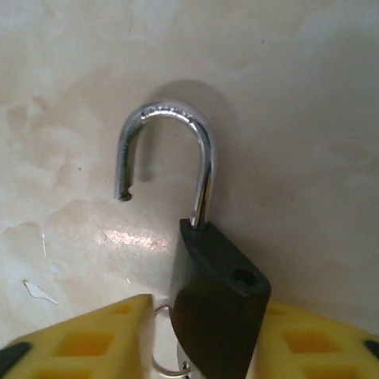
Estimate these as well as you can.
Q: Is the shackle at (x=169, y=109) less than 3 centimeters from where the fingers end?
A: No.
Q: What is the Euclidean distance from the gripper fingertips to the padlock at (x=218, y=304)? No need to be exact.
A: About 0.03 meters.
